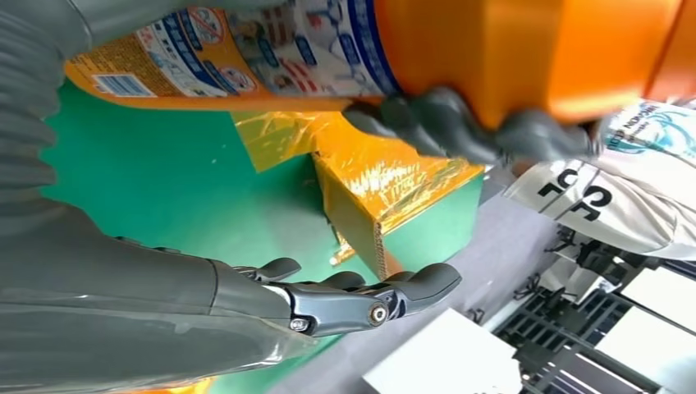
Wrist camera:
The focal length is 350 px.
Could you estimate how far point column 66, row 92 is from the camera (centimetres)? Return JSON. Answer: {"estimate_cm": 24.8}
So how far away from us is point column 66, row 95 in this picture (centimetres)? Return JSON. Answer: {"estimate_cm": 24.9}
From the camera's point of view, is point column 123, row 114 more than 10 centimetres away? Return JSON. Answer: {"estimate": true}
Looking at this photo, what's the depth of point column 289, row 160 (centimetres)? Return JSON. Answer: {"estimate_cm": 39.1}
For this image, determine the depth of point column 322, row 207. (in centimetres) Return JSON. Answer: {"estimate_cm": 45.2}
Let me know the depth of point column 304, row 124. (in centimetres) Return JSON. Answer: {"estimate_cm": 38.0}
